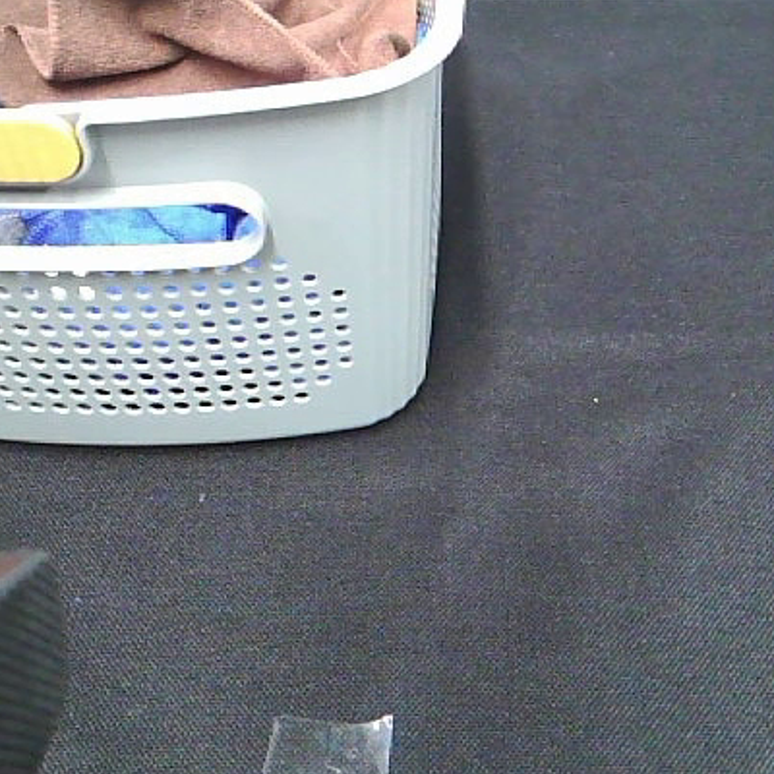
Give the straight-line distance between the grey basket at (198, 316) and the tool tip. 0.265 m.
